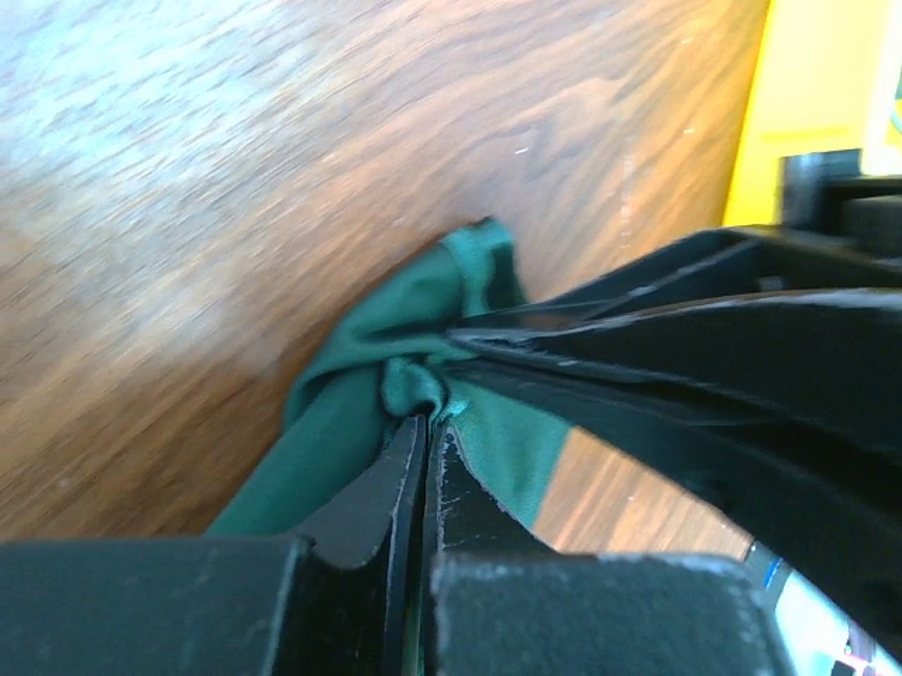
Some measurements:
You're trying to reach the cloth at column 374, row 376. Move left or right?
left
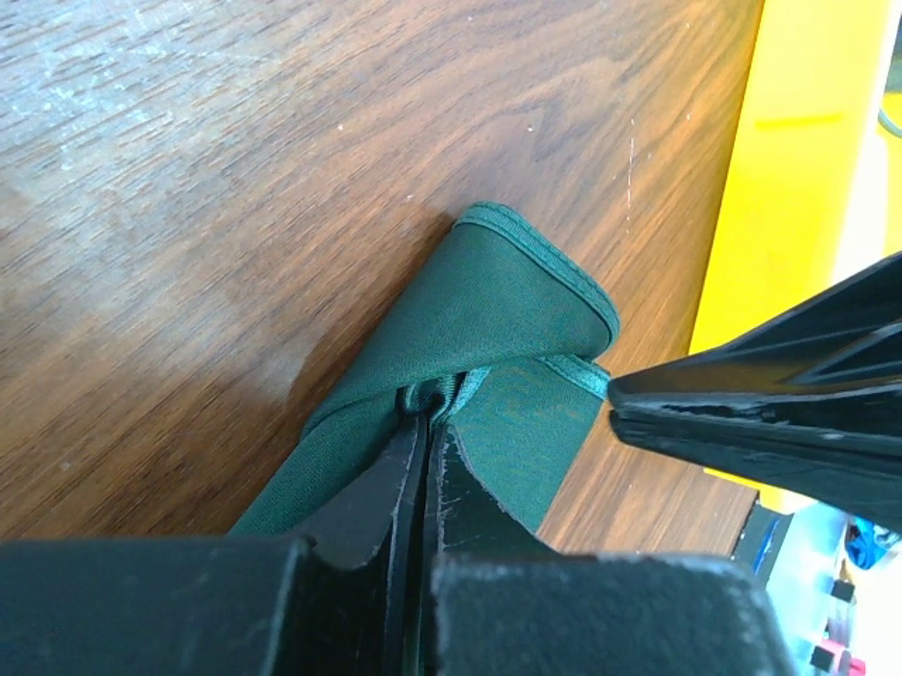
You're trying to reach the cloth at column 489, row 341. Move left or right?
right
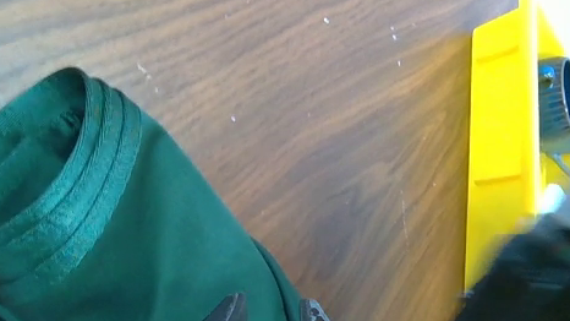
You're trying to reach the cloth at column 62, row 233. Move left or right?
left
